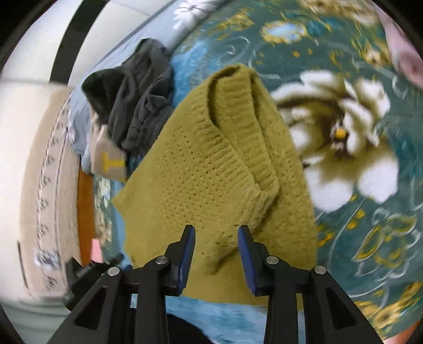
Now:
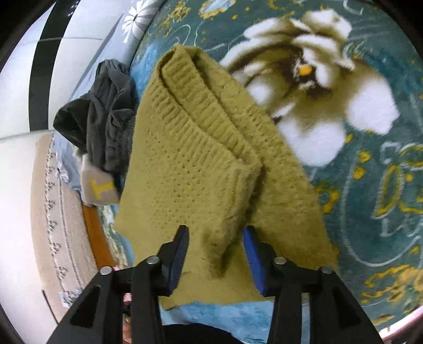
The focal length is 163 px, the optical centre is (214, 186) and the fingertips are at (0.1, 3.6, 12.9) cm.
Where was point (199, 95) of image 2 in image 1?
[246, 121]
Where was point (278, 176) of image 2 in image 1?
[295, 211]
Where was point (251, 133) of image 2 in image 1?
[284, 171]
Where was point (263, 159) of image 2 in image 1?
[287, 194]
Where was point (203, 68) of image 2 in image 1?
[256, 95]
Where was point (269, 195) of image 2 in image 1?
[283, 223]
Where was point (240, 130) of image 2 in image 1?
[274, 166]
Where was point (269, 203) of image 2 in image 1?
[281, 229]
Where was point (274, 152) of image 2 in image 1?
[298, 193]
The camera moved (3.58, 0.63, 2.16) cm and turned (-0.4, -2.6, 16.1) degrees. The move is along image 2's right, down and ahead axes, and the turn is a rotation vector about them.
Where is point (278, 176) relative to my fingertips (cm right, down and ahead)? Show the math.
Same point in image 1: (295, 211)
Lens distortion: too large to triangulate
Depth by eye ≈ 11.0 cm
Right of the camera ≈ 4.6 cm
Down from the camera ≈ -0.7 cm
From the fingertips = (right, down, depth) - fingertips = (4.6, -0.7, 11.0) - (0.1, 3.6, 12.9) = (4.5, -4.3, -1.9) cm
Between the fingers? no
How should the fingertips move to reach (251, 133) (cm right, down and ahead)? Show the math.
Same point in image 1: (284, 171)
Lens distortion: small
Corrected for the turn = (284, 171) rotated by (0.4, 2.6, -16.1) degrees = (286, 149)
Disparity in x = 286 - 251 = 35 px
Pixels from centre = 286 - 214 = 72 px
Depth = (focal length · move right - pixels from centre · move ahead) / disparity = (163 · 3.58 - 72 · 2.16) / 35 = (583.54 - 155.52) / 35 = 428.02 / 35 = 12.2 cm
Right of the camera ≈ 2.9 cm
Down from the camera ≈ -4.2 cm
From the fingertips = (right, down, depth) - fingertips = (2.9, -4.2, 12.2) - (0.1, 3.6, 12.9) = (2.8, -7.8, -0.7) cm
Between the fingers? no
